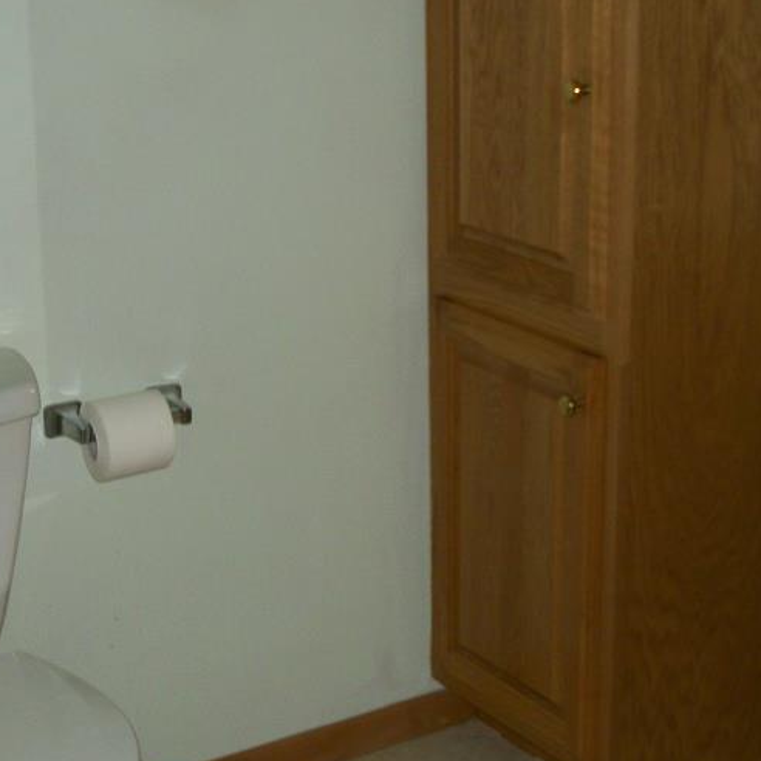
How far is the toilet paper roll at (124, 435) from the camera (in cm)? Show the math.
Endpoints: (82, 446), (177, 445)
Physical size ≈ 13.3 cm
Size in the image = √((177 − 82)² + (446 − 445)²) = 95 px
Focal length ≈ 1830 px
Depth = focal length × physical size ÷ size in the image = 1830 × 13.3 ÷ 95 = 256.2 cm
